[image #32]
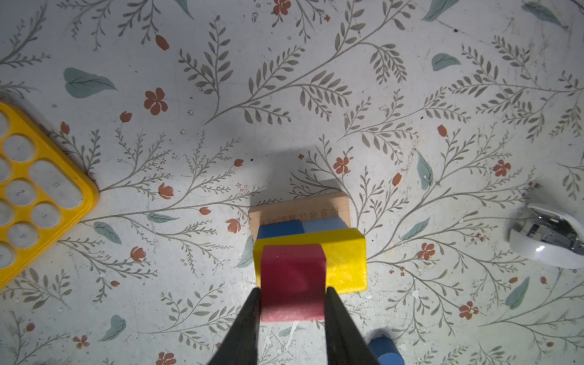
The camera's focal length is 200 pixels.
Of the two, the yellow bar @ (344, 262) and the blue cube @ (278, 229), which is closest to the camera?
yellow bar
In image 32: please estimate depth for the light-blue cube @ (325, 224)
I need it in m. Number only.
0.140
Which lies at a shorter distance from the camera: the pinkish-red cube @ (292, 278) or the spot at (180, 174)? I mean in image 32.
pinkish-red cube @ (292, 278)
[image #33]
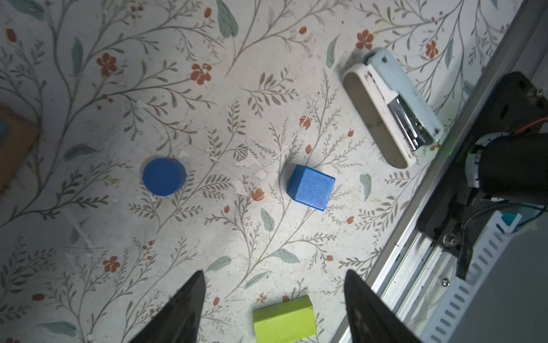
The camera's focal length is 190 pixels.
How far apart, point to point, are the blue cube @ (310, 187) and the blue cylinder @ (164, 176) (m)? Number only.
0.124
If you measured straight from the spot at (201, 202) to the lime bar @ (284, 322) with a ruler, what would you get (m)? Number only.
0.135
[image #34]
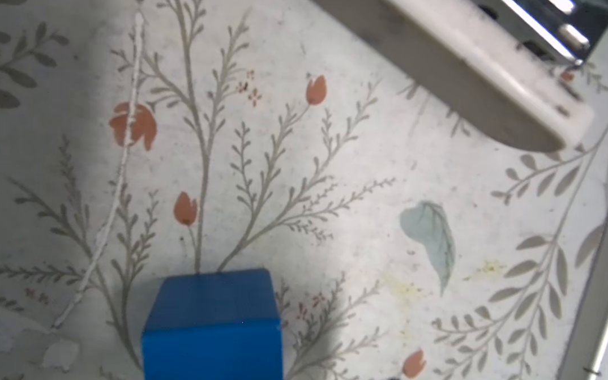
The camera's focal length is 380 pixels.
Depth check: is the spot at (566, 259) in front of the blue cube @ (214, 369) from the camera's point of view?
nope
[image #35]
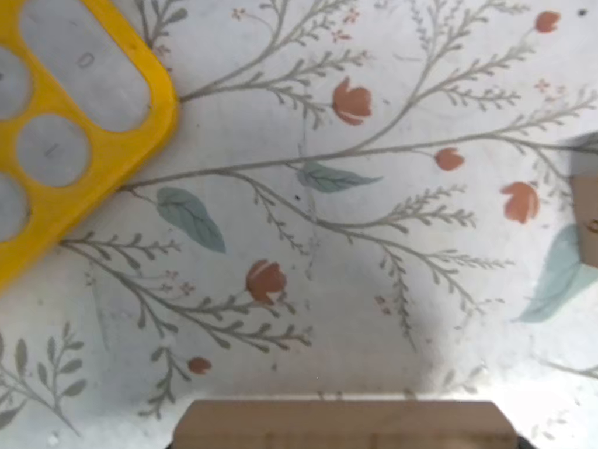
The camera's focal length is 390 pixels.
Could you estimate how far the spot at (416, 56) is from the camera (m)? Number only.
0.108
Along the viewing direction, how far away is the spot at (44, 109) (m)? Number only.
0.105
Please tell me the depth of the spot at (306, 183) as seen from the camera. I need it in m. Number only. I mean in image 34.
0.109
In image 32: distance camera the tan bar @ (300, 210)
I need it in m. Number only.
0.152
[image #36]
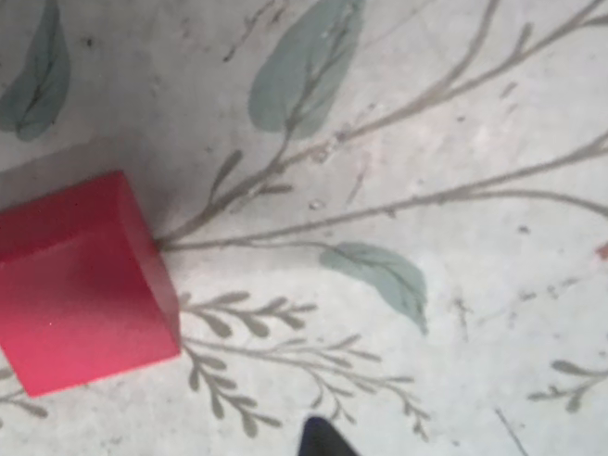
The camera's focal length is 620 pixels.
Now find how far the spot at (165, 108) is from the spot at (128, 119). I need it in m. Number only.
0.007
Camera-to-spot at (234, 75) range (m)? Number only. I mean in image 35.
0.112
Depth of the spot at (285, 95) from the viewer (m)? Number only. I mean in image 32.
0.151
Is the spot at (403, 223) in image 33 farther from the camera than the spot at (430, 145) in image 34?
yep
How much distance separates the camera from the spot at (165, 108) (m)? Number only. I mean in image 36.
0.105
